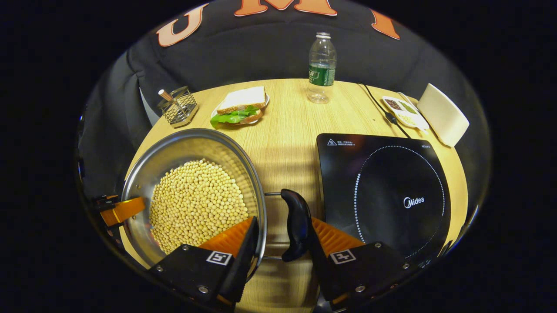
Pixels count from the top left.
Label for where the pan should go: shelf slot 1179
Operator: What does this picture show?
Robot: It shows a wide, rounded view of a gripper above a wooden table set with a pan of beans, a black cooktop, a sandwich and a bottle.
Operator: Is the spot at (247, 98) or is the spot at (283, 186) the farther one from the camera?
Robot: the spot at (247, 98)
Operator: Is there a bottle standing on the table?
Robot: Yes, a clear bottle is standing toward the back of the table.
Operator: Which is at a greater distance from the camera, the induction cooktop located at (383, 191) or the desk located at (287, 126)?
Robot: the desk
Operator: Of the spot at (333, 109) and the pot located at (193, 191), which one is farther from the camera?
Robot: the spot at (333, 109)
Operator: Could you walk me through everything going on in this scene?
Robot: A gripper with black and orange fingers reaches over a light wooden table, close to the dark handle of a metal pan filled with pale, round beans. A black Midea cooktop sits to the right, and a sandwich, a clear bottle with a green label and a small wire basket are further back. Behind the table is a dark cloth with large orange letters.
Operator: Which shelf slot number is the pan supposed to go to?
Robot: Shelf slot 1179
